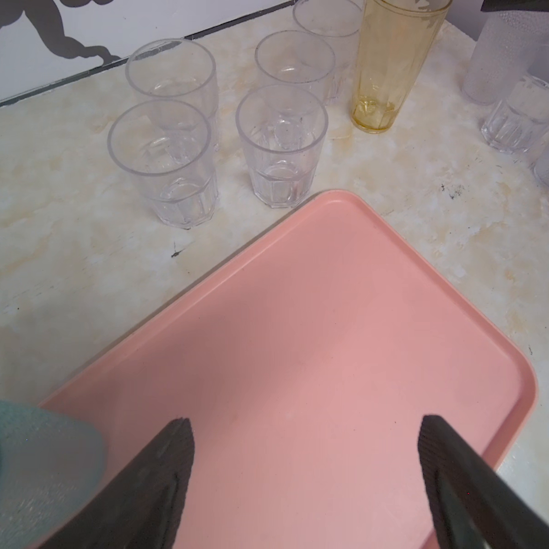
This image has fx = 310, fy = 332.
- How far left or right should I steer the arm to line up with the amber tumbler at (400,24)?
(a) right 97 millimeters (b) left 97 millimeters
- (a)
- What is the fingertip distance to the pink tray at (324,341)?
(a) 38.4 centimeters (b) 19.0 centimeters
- (b)
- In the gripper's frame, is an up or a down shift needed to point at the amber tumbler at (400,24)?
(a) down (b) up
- (b)
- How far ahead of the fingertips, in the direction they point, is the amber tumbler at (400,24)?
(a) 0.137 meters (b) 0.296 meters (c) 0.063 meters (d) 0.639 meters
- (b)
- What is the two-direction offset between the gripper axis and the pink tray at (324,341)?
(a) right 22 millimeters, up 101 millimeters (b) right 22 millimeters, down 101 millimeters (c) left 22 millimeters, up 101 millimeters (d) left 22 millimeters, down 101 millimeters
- (b)
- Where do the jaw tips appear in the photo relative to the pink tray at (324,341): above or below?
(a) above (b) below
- (b)
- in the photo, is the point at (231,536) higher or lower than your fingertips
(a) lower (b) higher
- (a)
